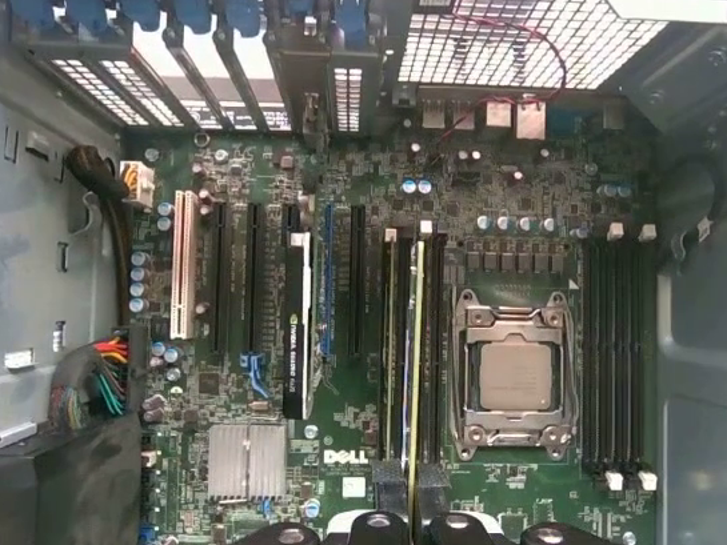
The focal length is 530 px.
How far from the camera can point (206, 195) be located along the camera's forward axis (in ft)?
1.016

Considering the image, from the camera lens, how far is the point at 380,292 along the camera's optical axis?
32.0 centimetres

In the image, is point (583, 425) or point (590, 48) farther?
point (583, 425)

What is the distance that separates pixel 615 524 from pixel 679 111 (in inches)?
9.50

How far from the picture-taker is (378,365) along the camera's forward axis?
0.318 metres

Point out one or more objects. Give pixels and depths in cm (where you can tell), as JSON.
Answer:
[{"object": "socket", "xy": [516, 377], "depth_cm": 31.2}, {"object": "ram", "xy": [416, 344]}]

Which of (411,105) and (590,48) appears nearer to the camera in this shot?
(590,48)

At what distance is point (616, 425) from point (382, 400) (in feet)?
0.475

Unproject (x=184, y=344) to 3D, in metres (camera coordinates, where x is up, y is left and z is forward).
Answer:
(-0.043, 0.107, 0.316)

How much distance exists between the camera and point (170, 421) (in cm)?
31.3

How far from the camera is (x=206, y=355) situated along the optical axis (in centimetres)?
31.6

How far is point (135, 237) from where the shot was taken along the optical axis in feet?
1.044

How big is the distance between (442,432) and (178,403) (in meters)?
0.159

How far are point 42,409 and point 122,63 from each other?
160mm

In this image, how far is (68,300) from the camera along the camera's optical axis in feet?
0.870

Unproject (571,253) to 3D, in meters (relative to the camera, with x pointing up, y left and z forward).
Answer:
(0.012, -0.129, 0.325)

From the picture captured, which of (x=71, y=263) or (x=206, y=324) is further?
(x=206, y=324)

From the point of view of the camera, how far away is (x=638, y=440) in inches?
12.40
